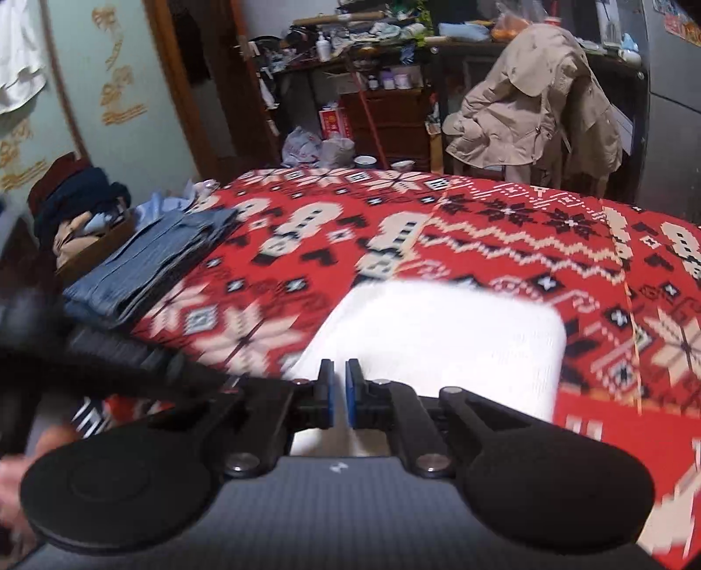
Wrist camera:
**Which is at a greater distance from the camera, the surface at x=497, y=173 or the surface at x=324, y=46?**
the surface at x=324, y=46

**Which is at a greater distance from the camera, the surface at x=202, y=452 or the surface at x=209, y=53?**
the surface at x=209, y=53

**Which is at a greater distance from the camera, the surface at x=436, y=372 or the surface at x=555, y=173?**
the surface at x=555, y=173

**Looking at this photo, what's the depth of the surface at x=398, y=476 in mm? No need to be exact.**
51 mm

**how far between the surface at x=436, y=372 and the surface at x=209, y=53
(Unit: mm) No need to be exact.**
3168 mm

